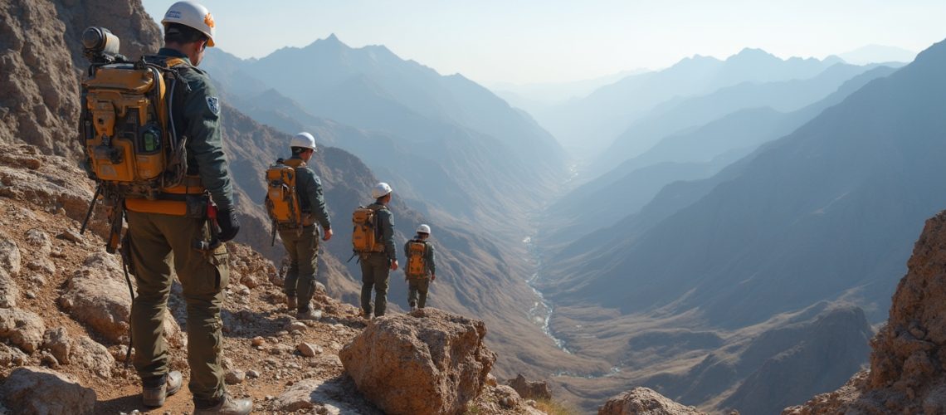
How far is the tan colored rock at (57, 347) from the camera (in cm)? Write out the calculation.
Endpoints: (60, 326), (60, 364)
Real span ~ 31.8 cm
Span in the image = 364 - 326 = 38 px
Focal length ~ 610 px
Distance = focal length * real span / span in the image = 610 * 31.8 / 38 = 510.5 cm
